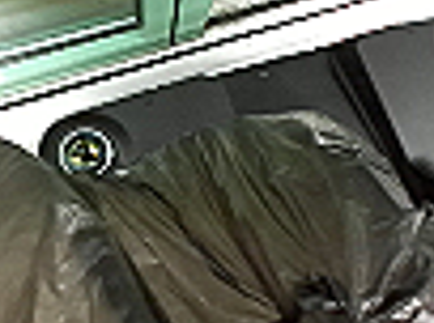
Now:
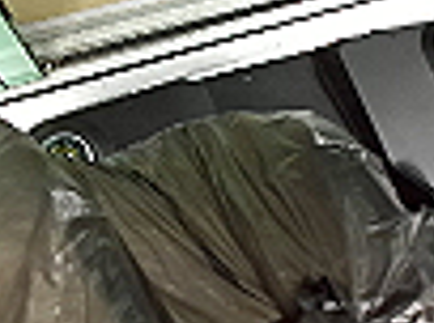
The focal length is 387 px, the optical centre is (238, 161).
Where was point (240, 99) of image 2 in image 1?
[257, 96]
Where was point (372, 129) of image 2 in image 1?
[389, 125]
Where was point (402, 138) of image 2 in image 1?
[419, 133]
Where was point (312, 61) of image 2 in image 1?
[329, 57]
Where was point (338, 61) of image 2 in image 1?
[355, 57]
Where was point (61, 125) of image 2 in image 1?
[82, 120]
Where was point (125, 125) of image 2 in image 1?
[144, 120]
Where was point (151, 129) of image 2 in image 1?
[169, 124]
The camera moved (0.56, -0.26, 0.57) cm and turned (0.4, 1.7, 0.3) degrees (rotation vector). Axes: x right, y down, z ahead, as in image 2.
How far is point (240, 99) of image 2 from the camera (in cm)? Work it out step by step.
Match in image 1: (257, 96)
Lens distortion: small
Corrected for the turn = (257, 96) rotated by (-0.4, -1.7, -0.3) degrees = (245, 99)
Shift in x = 245 − 240 = 5 px, too small to triangulate
Depth ≈ 49.9 cm
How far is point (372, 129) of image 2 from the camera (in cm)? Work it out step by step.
Match in image 1: (389, 125)
Lens distortion: small
Corrected for the turn = (389, 125) rotated by (-0.4, -1.7, -0.3) degrees = (376, 127)
Shift in x = 376 − 372 = 4 px, too small to triangulate
Depth ≈ 50.2 cm
